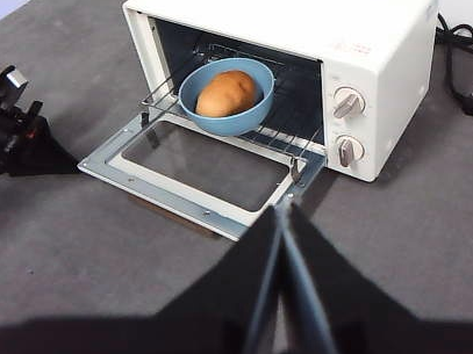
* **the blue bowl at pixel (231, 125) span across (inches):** 4.6
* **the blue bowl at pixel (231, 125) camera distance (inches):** 25.2
